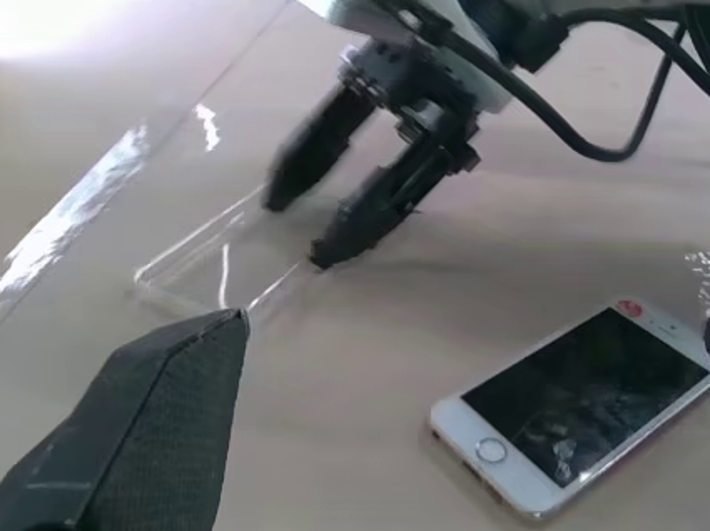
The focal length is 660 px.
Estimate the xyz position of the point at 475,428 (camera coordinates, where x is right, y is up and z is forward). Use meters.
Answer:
(0.040, -0.054, 0.214)

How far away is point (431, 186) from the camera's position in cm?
28.6

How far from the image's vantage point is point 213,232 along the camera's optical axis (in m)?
0.31

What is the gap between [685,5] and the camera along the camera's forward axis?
267 millimetres

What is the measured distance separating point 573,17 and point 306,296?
162mm

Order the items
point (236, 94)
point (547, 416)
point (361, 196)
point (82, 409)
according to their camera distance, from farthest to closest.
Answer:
point (236, 94) → point (361, 196) → point (547, 416) → point (82, 409)

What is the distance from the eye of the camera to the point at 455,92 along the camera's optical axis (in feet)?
0.89

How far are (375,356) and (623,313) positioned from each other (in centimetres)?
10.5

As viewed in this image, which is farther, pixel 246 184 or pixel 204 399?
pixel 246 184

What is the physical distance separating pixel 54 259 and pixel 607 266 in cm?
24.2

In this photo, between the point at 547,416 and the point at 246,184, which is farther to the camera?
the point at 246,184

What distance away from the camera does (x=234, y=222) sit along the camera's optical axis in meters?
0.31

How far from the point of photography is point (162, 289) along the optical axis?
0.27 m

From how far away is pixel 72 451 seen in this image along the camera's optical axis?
0.06 m

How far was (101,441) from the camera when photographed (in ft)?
0.21

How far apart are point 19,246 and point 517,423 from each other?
226 millimetres

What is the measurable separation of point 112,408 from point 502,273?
0.23 metres

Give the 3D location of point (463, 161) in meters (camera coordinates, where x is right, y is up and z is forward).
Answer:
(0.048, 0.046, 0.289)

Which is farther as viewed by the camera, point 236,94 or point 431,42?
point 236,94

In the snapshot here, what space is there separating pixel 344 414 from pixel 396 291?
0.07 m

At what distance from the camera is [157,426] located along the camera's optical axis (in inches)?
2.79

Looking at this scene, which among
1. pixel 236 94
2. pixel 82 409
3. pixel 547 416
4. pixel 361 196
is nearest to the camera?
pixel 82 409

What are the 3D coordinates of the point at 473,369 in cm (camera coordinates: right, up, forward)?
(4.3, -3.8, 23.8)
